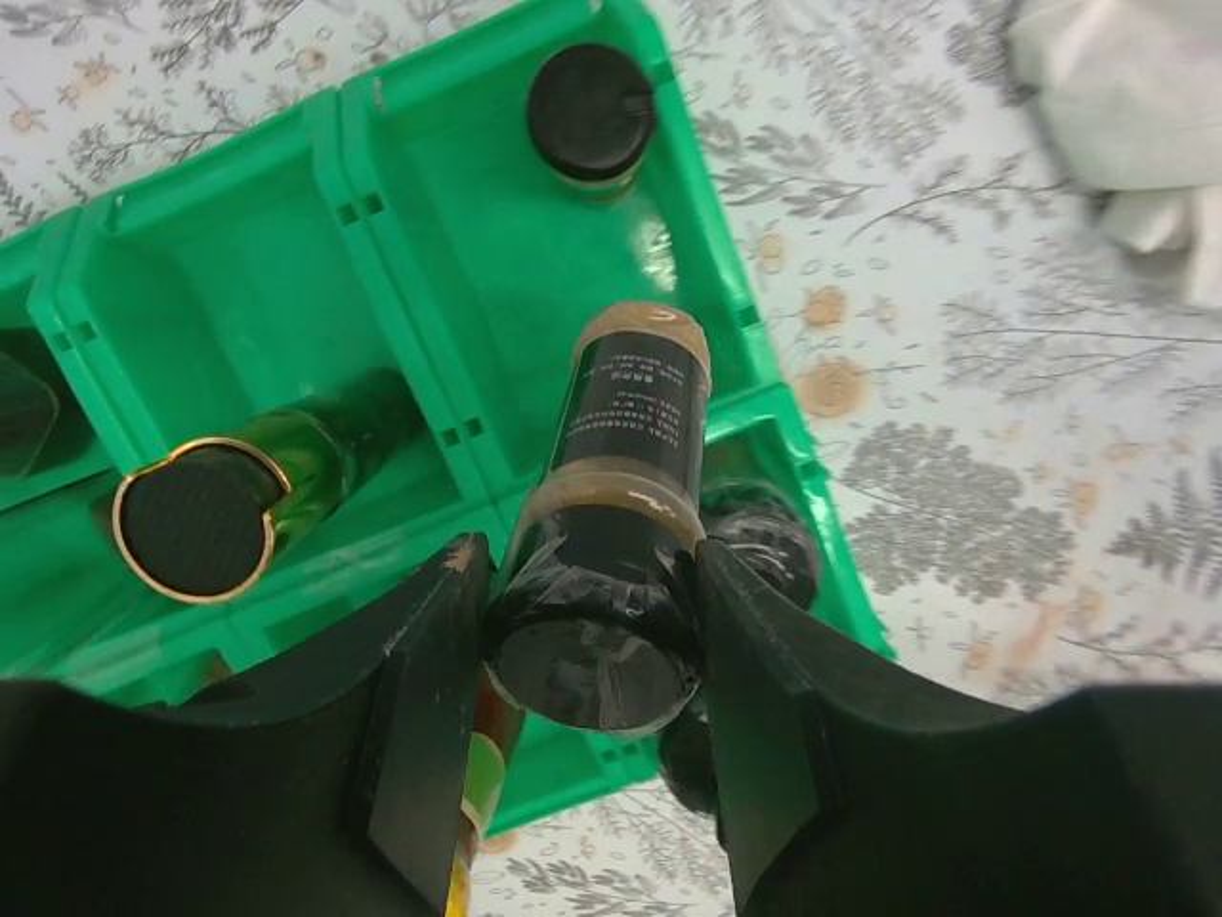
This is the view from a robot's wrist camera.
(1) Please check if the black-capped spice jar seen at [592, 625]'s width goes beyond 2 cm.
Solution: Yes.
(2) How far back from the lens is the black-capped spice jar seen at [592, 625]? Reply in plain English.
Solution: About 12.1 cm.
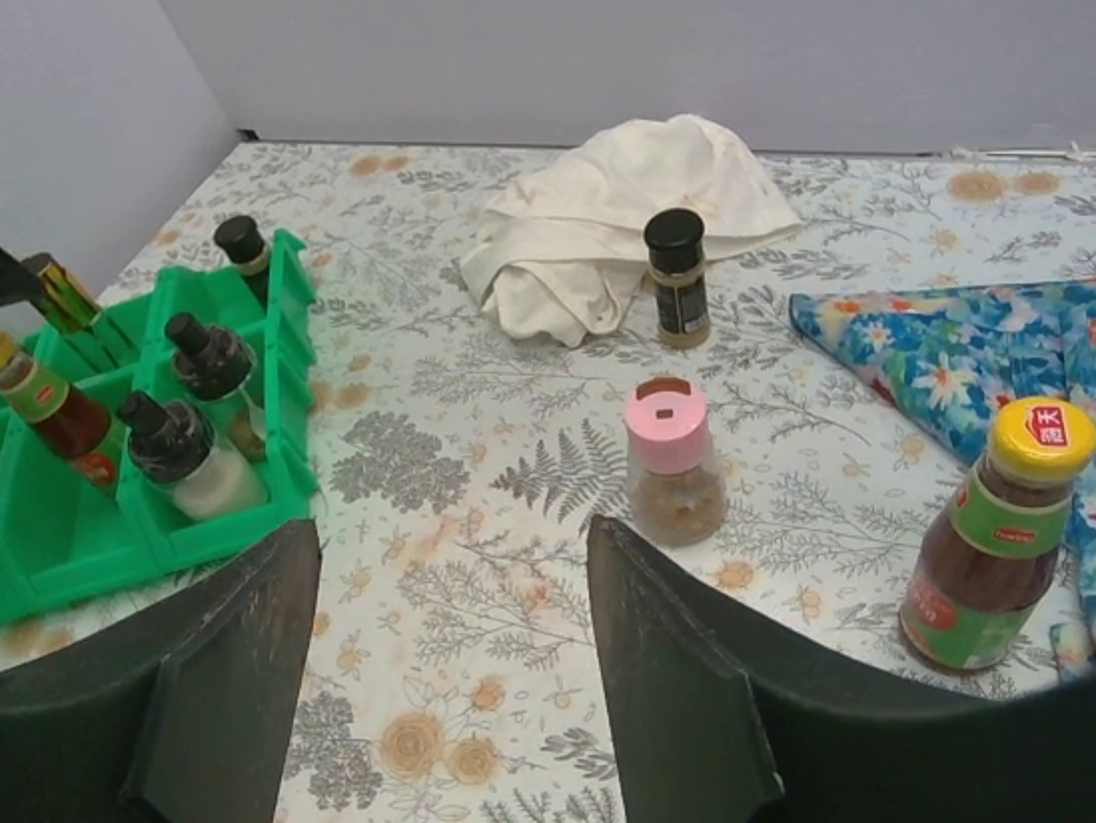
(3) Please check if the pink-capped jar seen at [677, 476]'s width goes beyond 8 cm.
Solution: No.
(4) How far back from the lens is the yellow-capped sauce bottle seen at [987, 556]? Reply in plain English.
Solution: About 33.3 cm.
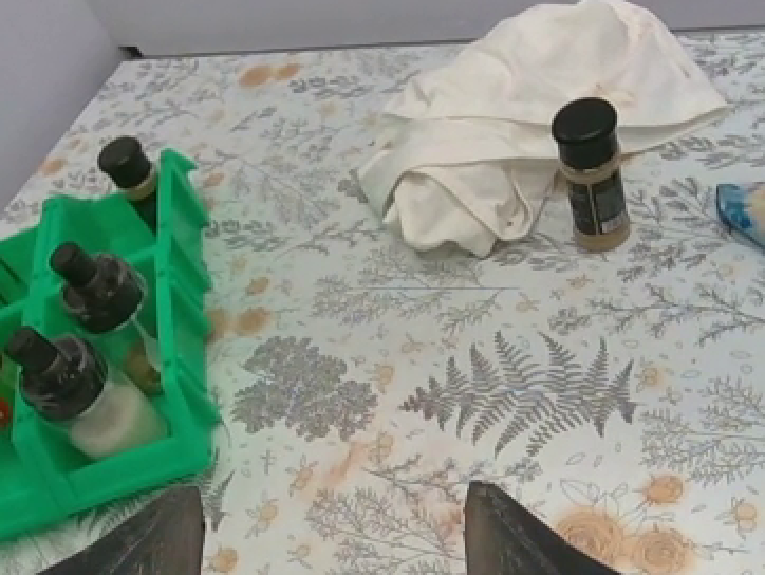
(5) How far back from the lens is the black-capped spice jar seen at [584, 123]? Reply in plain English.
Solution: About 52.4 cm.
